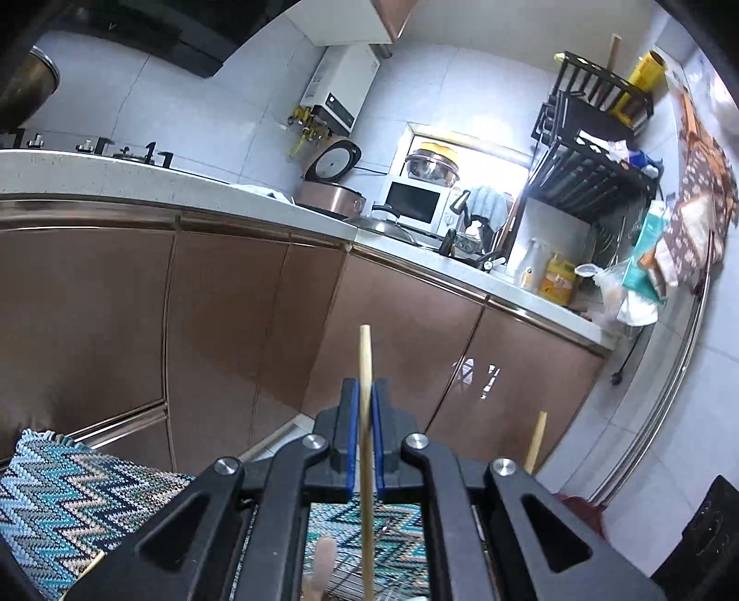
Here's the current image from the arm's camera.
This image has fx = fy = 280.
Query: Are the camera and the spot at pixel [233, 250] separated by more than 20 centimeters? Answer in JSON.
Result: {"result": true}
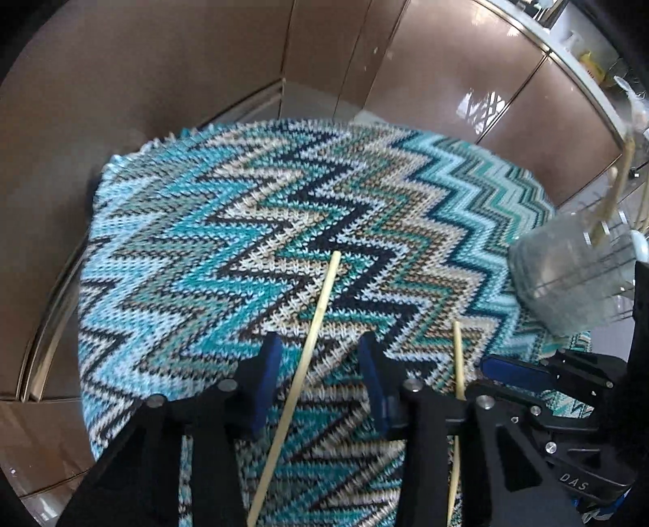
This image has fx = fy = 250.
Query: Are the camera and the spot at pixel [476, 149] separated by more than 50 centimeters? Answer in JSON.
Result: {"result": false}
